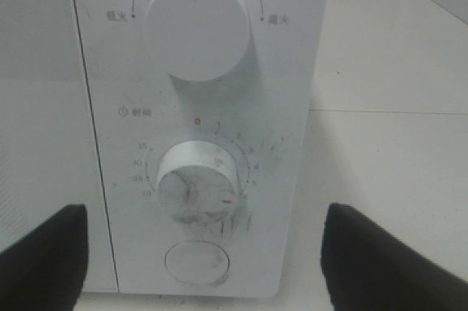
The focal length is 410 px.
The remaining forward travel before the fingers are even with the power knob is 4.0cm.
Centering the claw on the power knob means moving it 0.2cm to the left and 5.4cm up.
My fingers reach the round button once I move 0.3cm to the left, 7.8cm down and 8.2cm forward.
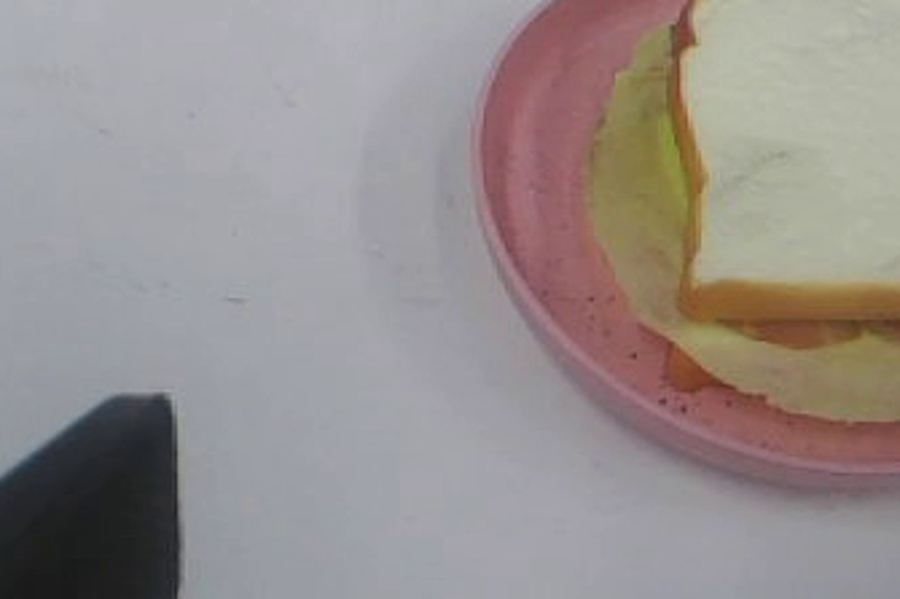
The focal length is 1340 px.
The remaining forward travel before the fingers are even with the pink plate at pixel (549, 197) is 29.2cm.
